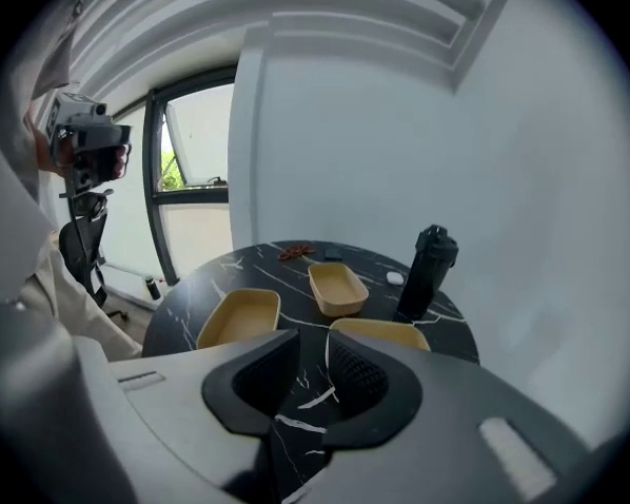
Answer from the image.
**Work out how far pixel <298, 271> is from the camera's viewpoint. No need to be exact.**
approximately 0.50 m

**Work out how far pixel <267, 367> is from the camera's viewpoint. No need to be exact.**
approximately 0.07 m

**Work out how far the dark bottle at pixel <428, 271> is from the camera's viewpoint. No need to be exact.**
approximately 0.28 m

**Work out how far pixel <445, 215> is from the camera's viewpoint. No need to be exact.**
approximately 0.67 m

